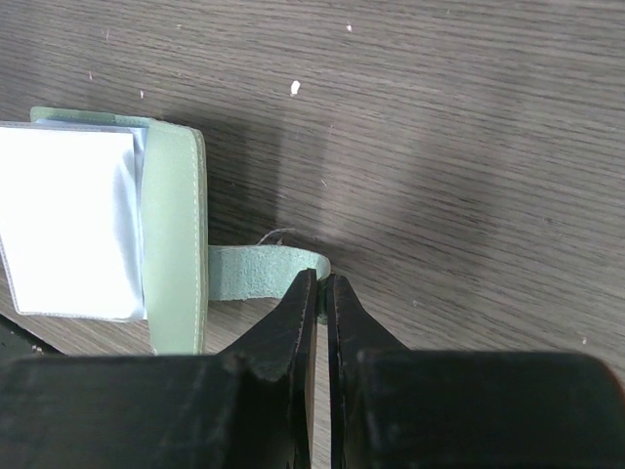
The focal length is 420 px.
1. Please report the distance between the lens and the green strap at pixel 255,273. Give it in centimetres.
17 centimetres
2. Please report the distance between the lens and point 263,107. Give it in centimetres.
17 centimetres
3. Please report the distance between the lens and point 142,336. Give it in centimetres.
24 centimetres
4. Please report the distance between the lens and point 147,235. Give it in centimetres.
17 centimetres
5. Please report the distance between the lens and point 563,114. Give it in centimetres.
12 centimetres
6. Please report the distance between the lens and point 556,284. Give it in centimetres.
13 centimetres
